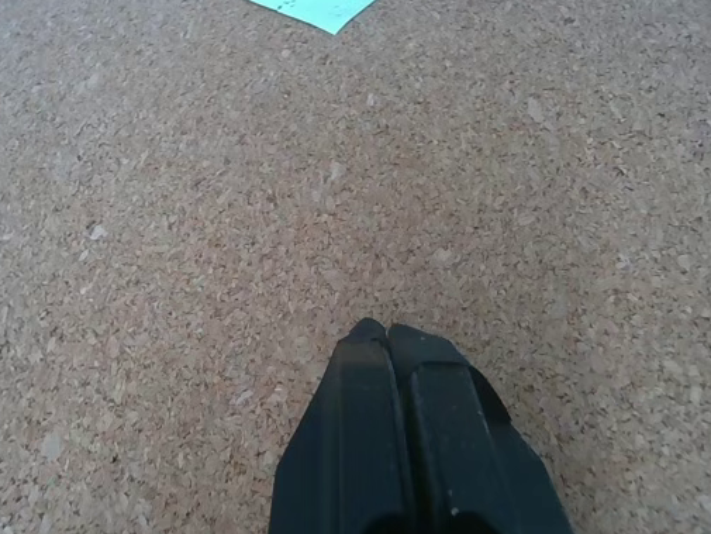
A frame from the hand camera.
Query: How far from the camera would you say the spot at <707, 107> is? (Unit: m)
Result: About 0.126 metres.
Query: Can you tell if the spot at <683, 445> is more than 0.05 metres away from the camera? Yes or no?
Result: Yes.
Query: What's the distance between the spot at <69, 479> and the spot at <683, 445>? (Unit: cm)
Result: About 10.9 centimetres.
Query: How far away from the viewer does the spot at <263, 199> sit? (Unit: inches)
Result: About 5.3 inches.
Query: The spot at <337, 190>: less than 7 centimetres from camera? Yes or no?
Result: No.
